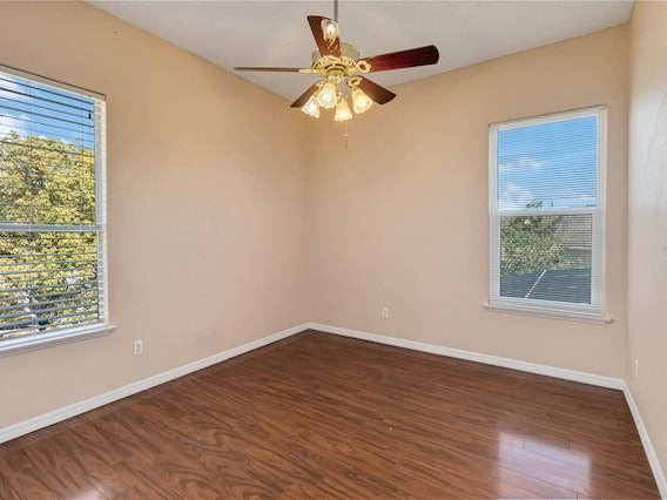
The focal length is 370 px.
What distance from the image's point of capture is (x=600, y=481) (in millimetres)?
1974

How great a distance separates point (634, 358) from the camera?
8.65ft

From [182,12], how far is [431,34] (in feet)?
6.42

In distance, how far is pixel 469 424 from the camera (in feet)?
8.29

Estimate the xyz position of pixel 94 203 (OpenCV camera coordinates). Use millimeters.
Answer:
(-1786, -347, 2744)

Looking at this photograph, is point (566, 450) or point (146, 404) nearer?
point (566, 450)

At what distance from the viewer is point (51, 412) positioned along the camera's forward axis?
2498 mm

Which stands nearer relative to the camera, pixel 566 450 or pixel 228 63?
pixel 566 450

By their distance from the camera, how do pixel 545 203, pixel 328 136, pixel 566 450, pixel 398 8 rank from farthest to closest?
pixel 328 136, pixel 545 203, pixel 398 8, pixel 566 450

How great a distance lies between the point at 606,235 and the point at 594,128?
0.89m

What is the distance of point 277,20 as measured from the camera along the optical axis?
2.85m

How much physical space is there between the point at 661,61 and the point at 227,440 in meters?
3.25

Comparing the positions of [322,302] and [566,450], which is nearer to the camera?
[566,450]

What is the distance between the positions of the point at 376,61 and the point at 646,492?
2.70 m

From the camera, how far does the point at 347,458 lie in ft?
7.11

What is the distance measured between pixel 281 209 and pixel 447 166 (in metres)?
1.94

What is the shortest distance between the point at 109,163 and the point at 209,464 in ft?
7.31

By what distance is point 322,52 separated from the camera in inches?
83.3

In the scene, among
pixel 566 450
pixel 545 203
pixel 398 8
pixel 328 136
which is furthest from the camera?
pixel 328 136

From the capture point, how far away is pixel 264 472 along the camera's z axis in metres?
2.05

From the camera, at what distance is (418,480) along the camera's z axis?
1986 millimetres

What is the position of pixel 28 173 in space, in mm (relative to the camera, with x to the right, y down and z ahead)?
(-1988, -502, 2390)

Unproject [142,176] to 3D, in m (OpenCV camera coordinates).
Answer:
(-1.56, -0.60, 3.00)
